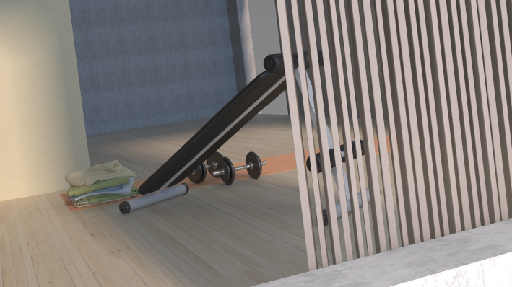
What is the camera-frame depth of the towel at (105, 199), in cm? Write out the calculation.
Opposite edges: (73, 203), (137, 192)
Physical span parallel to the image plane ≈ 40.9 cm
Apparent span = √((137 - 73)² + (203 - 192)²) = 65 px
Focal length ≈ 640 px
Distance = focal length · physical span / apparent span = 640 · 40.9 / 65 = 402.7 cm
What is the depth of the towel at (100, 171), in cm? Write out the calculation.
Opposite edges: (67, 181), (128, 168)
Physical span parallel to the image plane ≈ 38.8 cm
Apparent span = √((128 - 67)² + (181 - 168)²) = 62 px
Distance = focal length · physical span / apparent span = 640 · 38.8 / 62 = 400.5 cm
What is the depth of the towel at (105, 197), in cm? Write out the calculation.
Opposite edges: (73, 199), (137, 192)
Physical span parallel to the image plane ≈ 40.6 cm
Apparent span = √((137 - 73)² + (199 - 192)²) = 64 px
Distance = focal length · physical span / apparent span = 640 · 40.6 / 64 = 406.0 cm
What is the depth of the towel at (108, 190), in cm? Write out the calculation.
Opposite edges: (73, 200), (134, 179)
Physical span parallel to the image plane ≈ 39.9 cm
Apparent span = √((134 - 73)² + (200 - 179)²) = 65 px
Distance = focal length · physical span / apparent span = 640 · 39.9 / 65 = 392.9 cm
